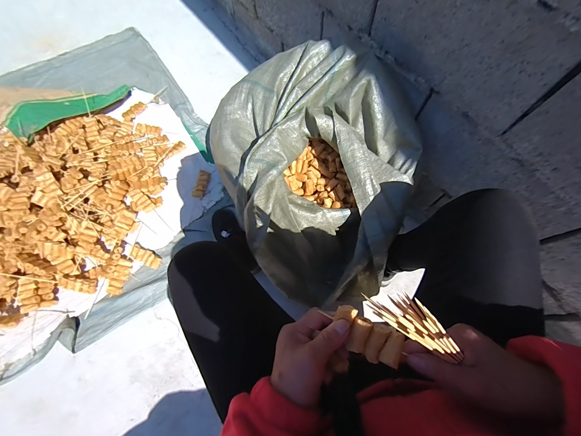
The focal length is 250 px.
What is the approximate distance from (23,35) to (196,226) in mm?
1497

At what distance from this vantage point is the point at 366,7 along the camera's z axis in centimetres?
59.3

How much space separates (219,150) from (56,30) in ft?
4.597

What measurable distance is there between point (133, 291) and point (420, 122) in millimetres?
982

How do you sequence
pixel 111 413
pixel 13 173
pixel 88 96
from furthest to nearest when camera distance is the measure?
pixel 88 96, pixel 13 173, pixel 111 413

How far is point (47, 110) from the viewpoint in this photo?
3.060 ft

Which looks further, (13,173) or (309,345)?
(13,173)

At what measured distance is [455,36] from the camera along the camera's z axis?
0.473m

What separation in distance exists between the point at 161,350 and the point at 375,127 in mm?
879

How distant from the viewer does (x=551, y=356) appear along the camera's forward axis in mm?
231

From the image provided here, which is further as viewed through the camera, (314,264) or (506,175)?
(314,264)

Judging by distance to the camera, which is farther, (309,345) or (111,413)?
(111,413)

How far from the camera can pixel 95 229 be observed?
793 mm

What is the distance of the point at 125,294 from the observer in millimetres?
788

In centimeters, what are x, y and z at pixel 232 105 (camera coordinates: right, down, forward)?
(-16.4, -31.4, 69.3)

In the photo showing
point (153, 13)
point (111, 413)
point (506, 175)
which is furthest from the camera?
point (153, 13)

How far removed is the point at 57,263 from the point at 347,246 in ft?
2.939

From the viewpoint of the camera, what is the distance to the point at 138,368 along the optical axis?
721 millimetres

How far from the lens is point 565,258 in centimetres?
53.8

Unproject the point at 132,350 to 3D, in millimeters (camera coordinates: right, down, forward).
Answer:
(-473, 396, 742)

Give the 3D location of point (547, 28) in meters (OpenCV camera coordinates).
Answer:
(0.380, -0.280, 0.365)

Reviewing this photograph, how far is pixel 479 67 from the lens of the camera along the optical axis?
1.533ft

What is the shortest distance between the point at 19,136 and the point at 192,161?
0.580 meters
